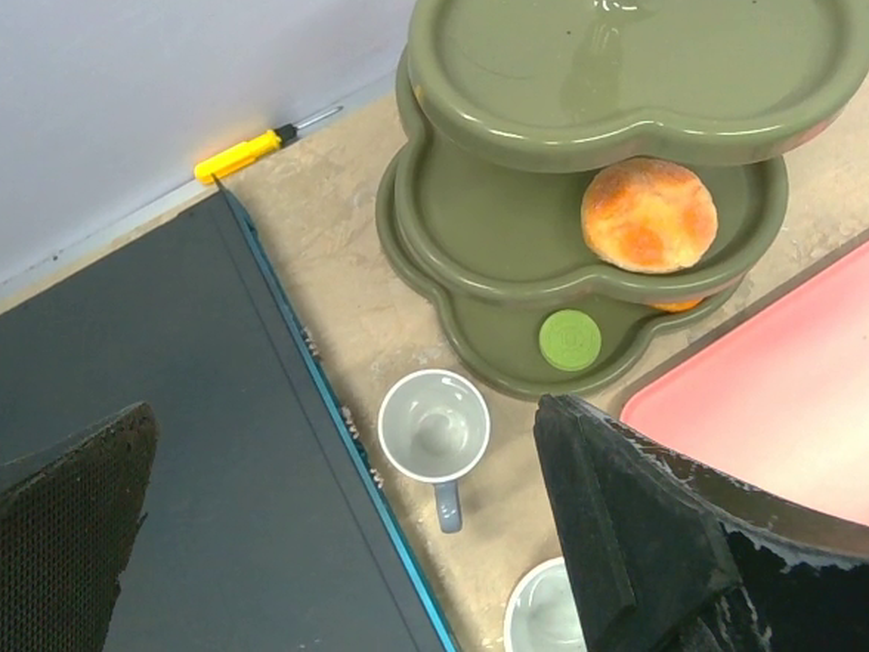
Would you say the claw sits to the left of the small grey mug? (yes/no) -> Yes.
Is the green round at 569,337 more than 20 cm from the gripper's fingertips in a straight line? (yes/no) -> Yes.
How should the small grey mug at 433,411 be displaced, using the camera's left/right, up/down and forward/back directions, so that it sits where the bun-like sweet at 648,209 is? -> Right: 10.4 cm, up: 11.6 cm and back: 7.7 cm.
